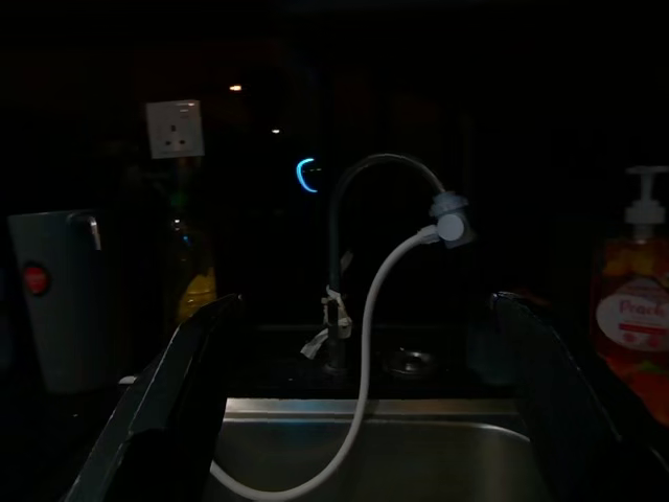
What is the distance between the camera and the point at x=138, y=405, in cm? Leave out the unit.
6.7
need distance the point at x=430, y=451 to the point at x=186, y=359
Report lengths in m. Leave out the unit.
0.506
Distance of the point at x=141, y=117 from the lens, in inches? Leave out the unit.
23.7
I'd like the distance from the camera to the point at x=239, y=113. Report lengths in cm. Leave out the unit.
59.9
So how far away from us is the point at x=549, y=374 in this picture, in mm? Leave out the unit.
78
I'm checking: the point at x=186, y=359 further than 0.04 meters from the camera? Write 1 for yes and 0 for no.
1
